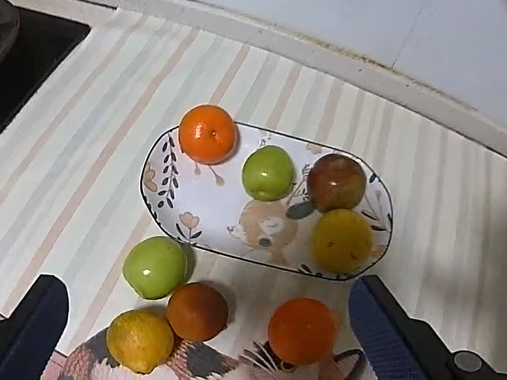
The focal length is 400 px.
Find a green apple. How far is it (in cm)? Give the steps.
Position in the image: (154, 267)
Edges: (131, 286), (180, 247)
Size in pixels = sqrt((180 - 131)^2 + (286 - 247)^2) = 63 px
True size ≈ 5.7 cm
Depth = focal length * true size / size in pixels = 400 * 5.7 / 63 = 36.2 cm
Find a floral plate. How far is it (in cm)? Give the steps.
Position in the image: (201, 205)
Edges: (143, 166), (391, 229)
Size in pixels = sqrt((391 - 143)^2 + (229 - 166)^2) = 256 px
True size ≈ 27.8 cm
Depth = focal length * true size / size in pixels = 400 * 27.8 / 256 = 43.4 cm
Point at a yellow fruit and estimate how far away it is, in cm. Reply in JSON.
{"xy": [139, 338], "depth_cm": 30.8}
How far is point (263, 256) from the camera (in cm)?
38.8
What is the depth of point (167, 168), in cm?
43.7
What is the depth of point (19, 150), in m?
0.453
